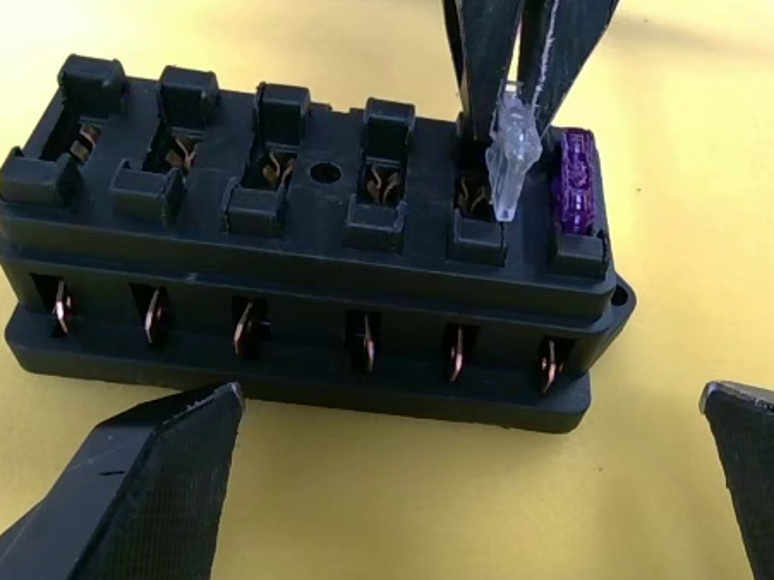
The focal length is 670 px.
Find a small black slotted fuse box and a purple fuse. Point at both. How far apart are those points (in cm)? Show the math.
Small black slotted fuse box: pixel (198, 234), depth ≈ 9.3 cm
Purple fuse: pixel (572, 189), depth ≈ 9.6 cm
Difference in the image plane ≈ 5.3 cm
Depth difference = 9.6 - 9.3 = 0.3 cm
Straight-line distance = √(difference in the image plane² + depth difference²) = √(5.3² + 0.3²) = 5.3 cm
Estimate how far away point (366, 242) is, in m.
0.094
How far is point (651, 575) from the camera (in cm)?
10.1
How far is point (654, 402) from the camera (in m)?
0.119
